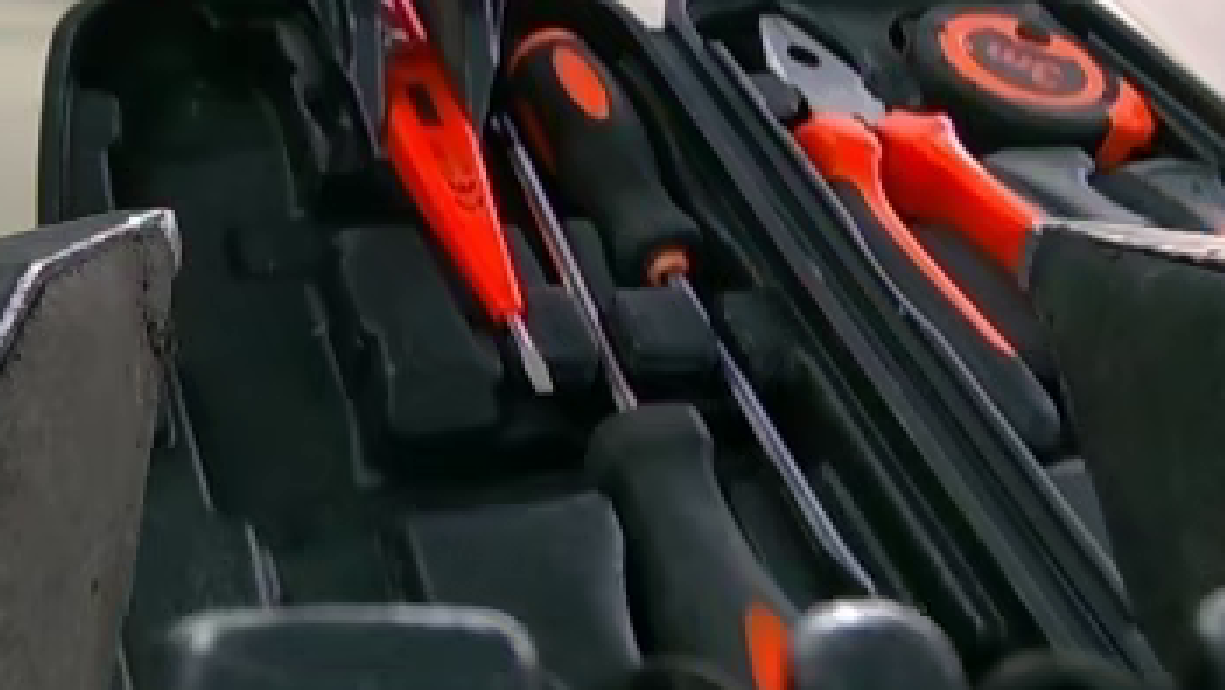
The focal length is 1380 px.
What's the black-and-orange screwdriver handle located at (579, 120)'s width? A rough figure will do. 2 centimeters
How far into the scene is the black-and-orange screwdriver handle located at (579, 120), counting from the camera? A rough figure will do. 31 centimeters
